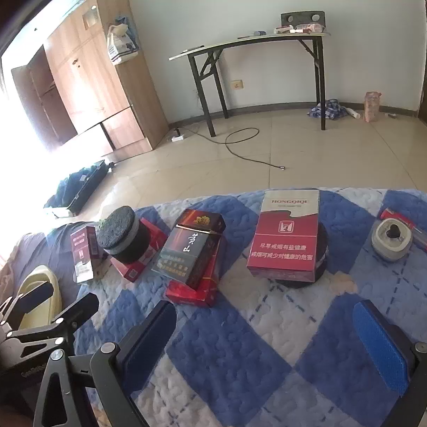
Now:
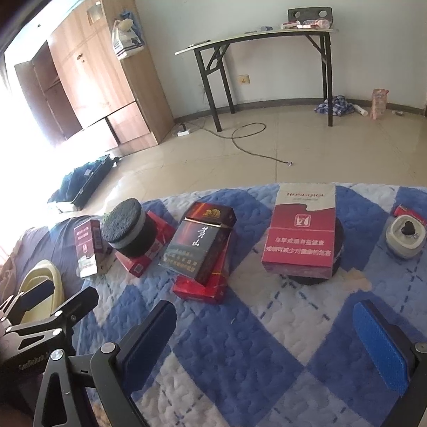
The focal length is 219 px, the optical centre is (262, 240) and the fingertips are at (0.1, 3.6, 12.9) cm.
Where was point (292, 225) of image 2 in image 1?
[276, 231]
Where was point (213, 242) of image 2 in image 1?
[203, 248]
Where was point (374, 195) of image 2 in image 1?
[362, 199]
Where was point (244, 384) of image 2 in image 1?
[235, 384]
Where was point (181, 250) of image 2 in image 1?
[172, 256]
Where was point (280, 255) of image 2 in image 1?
[264, 260]
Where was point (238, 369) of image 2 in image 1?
[229, 369]
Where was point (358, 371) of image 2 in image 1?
[346, 371]
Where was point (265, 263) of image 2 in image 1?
[250, 267]
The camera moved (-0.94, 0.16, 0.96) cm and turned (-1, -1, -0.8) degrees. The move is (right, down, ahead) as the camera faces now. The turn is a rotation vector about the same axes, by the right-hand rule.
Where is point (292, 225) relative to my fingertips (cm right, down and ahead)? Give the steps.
In image 1: (276, 231)
Lens distortion: small
Without the rotation = (276, 231) rotated by (1, 1, 0.8) degrees = (280, 227)
Shift in x = 280 − 292 = -12 px
Pixels from centre = 280 − 262 = 18 px
Depth = (focal length × move right − pixels from centre × move ahead) / shift = (219 × (-0.94) − 18 × 0.96) / (-12) = (-205.86 − 17.28) / (-12) = -223.14 / (-12) = 18.6 cm
Right of the camera = (x − centre x) × depth / focal length = (292 − 262) × 18.6 / 219 = 2.5 cm
Down from the camera = (y − centre y) × depth / focal length = (225 − 240) × 18.6 / 219 = -1.3 cm
Offset = (right, down, depth) − fingertips = (2.5, -1.3, 18.6) − (0.1, 3.6, 12.9) = (2.4, -4.9, 5.7) cm
Between the fingers? no
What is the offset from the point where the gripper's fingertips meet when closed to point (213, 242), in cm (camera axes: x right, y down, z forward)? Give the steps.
In image 1: (203, 248)
Lens distortion: small
Without the rotation = (203, 248) rotated by (1, 1, 0.8) degrees = (207, 243)
Shift in x = 207 − 213 = -6 px, too small to triangulate
Depth by eye ≈ 23.8 cm
Right of the camera = (x − centre x) × depth / focal length = (213 − 262) × 23.8 / 219 = -5.3 cm
Down from the camera = (y − centre y) × depth / focal length = (242 − 240) × 23.8 / 219 = 0.2 cm
Offset = (right, down, depth) − fingertips = (-5.3, 0.2, 23.8) − (0.1, 3.6, 12.9) = (-5.4, -3.4, 10.9) cm
Between the fingers? no
